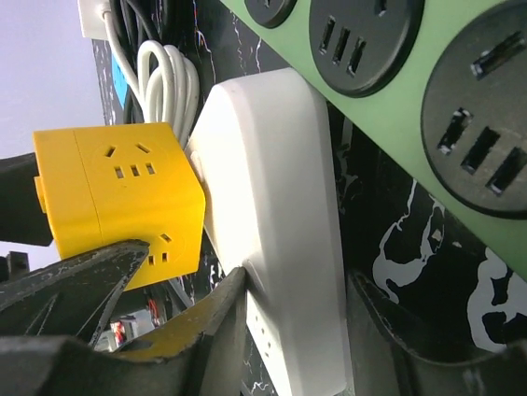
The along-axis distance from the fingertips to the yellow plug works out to 2.7 centimeters.
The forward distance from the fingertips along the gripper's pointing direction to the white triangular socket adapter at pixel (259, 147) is 0.6 centimeters.
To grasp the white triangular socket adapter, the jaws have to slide left.
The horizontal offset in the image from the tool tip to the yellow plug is 7.5 centimeters left.
